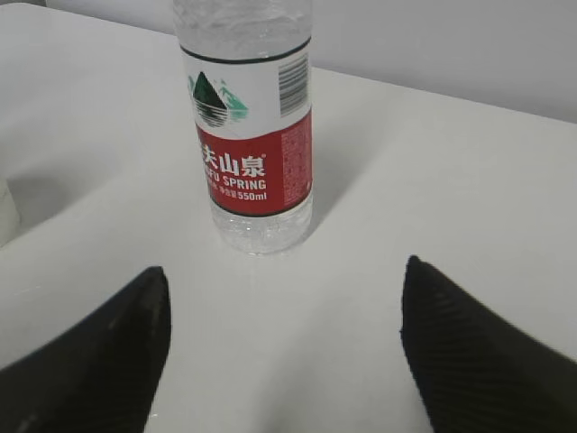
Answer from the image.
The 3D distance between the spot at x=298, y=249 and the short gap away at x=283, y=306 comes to 4.5 centimetres.
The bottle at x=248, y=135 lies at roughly 22.3 centimetres from the camera.
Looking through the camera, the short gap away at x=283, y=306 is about 24.7 centimetres away.
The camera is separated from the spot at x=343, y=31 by 48.3 centimetres.
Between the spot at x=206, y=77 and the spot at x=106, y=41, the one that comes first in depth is the spot at x=206, y=77.
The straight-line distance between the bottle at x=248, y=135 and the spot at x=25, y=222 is 19.6 centimetres.
